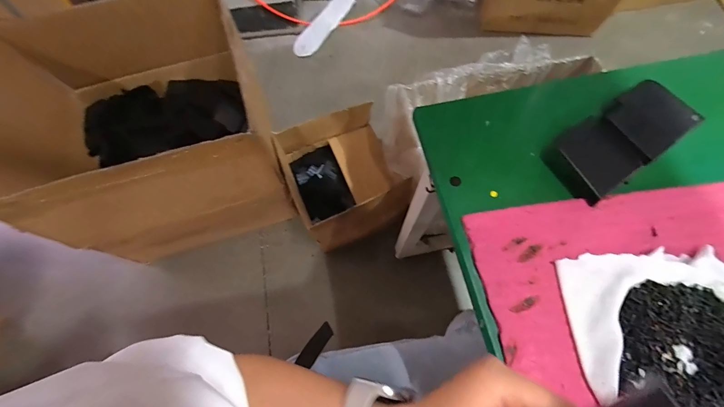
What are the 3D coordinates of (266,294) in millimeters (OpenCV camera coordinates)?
(-307, 292, 1050)

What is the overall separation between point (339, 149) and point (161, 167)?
20.47 inches

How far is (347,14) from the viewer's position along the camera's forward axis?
1.386 meters

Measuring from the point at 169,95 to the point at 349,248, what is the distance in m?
0.772

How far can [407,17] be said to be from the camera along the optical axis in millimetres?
1430

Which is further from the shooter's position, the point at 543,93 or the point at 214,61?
the point at 214,61

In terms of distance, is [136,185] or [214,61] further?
[214,61]

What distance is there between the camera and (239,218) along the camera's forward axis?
1.016m

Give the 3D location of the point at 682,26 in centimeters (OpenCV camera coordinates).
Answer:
(140.1, -77.3, 142.2)

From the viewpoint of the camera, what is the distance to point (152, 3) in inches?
36.97

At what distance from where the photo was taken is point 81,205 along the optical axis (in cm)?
67.1

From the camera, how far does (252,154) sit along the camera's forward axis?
732 millimetres

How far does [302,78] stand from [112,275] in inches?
44.97

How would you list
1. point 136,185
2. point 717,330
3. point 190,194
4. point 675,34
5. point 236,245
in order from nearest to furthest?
point 717,330 → point 136,185 → point 190,194 → point 236,245 → point 675,34

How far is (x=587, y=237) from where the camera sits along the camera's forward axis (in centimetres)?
30.7

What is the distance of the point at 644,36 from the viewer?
1.430m

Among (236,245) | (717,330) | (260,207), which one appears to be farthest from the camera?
(236,245)

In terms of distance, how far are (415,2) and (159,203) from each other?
1.314 metres

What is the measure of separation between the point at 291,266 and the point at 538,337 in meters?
0.909

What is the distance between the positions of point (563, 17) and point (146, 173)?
1.574 meters

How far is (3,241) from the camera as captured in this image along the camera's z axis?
1.261m

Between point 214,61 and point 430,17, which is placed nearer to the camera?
point 214,61

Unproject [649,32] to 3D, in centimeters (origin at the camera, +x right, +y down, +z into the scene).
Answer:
(126.0, -75.2, 142.8)
